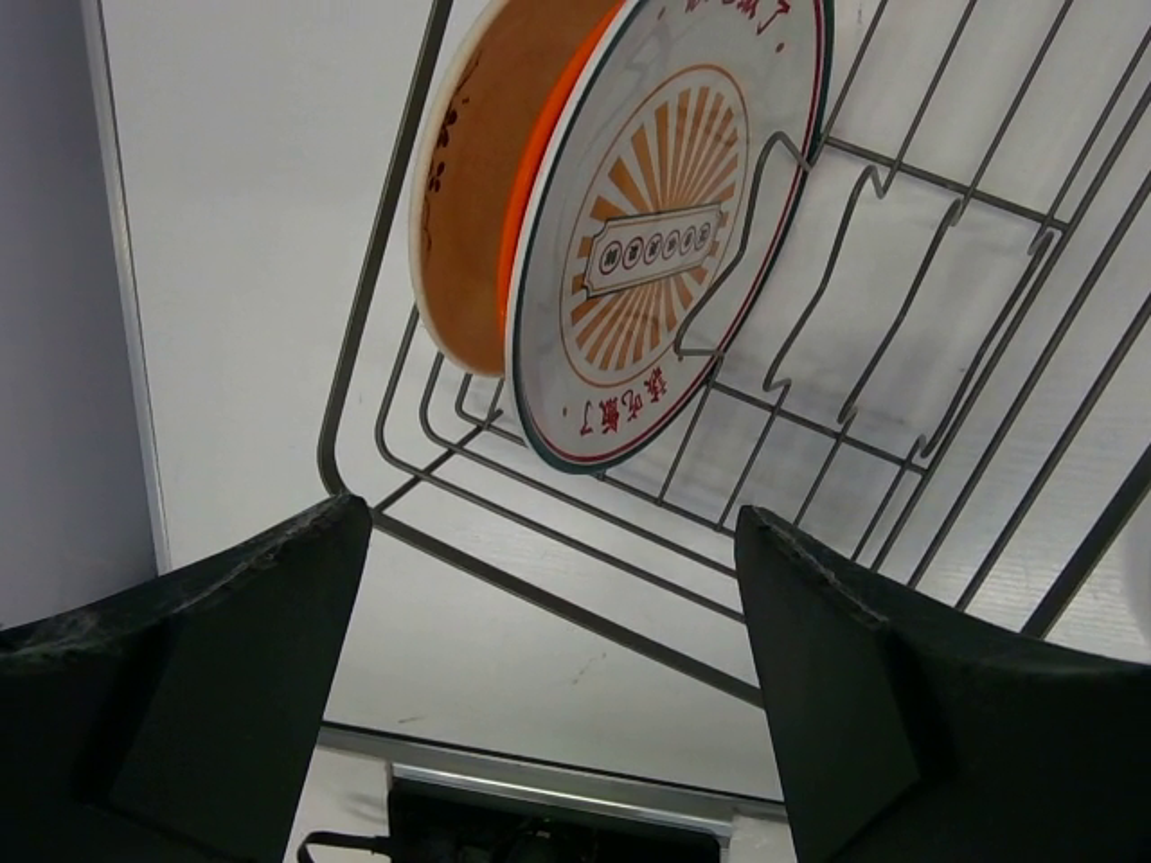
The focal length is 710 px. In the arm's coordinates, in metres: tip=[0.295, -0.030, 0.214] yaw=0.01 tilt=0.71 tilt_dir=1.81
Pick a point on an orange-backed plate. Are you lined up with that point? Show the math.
Orange-backed plate: pixel (513, 71)
Where the gripper would land if it went straight down: (626, 418)
Offset right in the image: about -0.028 m
Offset up in the image: about 0.111 m
Image right, in the arm's axes = (cos(yaw), sin(yaw)) = (cos(0.01), sin(0.01)) = (1.000, 0.010)
Image up, in the arm's axes = (-sin(yaw), cos(yaw)) = (-0.010, 1.000)
Move = offset right * image right + offset up * image up = -0.028 * (1.000, 0.010) + 0.111 * (-0.010, 1.000) = (-0.029, 0.111) m
New position = tip + move = (0.295, -0.030) + (-0.029, 0.111) = (0.266, 0.081) m
Distance to move = sqrt((-0.029)^2 + 0.111^2) = 0.115 m
Lined up (within 0.02 m)? 0.115 >= 0.02, so no
